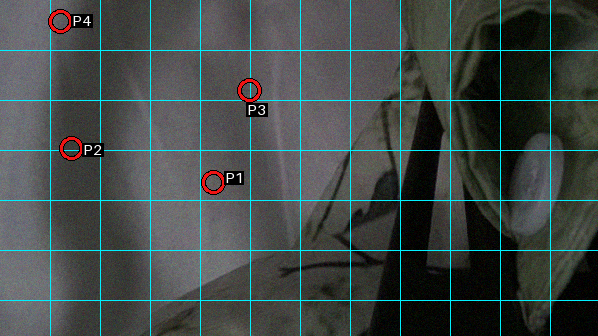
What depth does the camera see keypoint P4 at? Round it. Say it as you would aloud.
Seventeen centimetres
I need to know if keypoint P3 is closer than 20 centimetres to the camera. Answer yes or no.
Yes
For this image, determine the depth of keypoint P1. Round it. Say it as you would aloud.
Fifteen centimetres
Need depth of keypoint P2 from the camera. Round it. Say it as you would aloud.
Sixteen centimetres
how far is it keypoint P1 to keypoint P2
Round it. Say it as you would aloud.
Three centimetres
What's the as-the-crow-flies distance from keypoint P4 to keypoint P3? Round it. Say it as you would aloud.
Five centimetres
